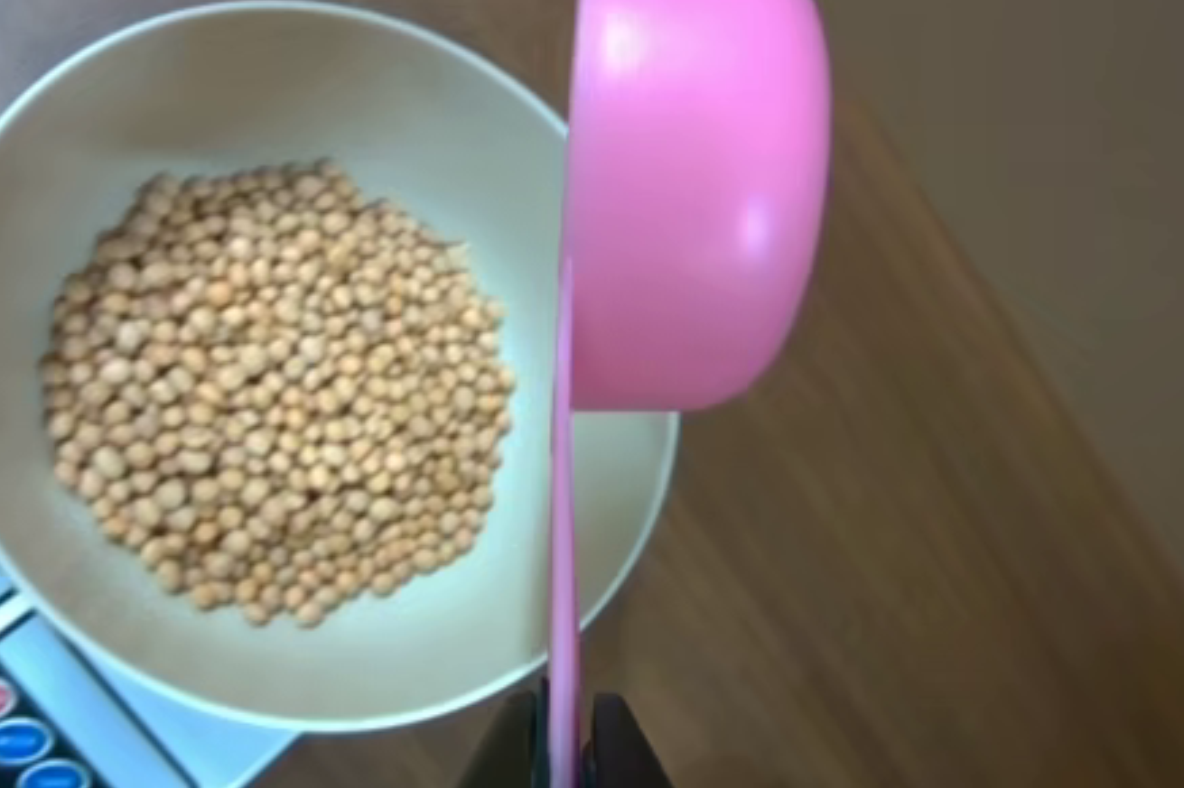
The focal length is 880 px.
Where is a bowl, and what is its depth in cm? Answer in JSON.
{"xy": [228, 88], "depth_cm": 22.0}
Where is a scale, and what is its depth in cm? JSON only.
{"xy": [12, 770], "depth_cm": 22.2}
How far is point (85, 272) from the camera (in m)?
0.219
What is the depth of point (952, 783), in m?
0.389
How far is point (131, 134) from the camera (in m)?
0.210
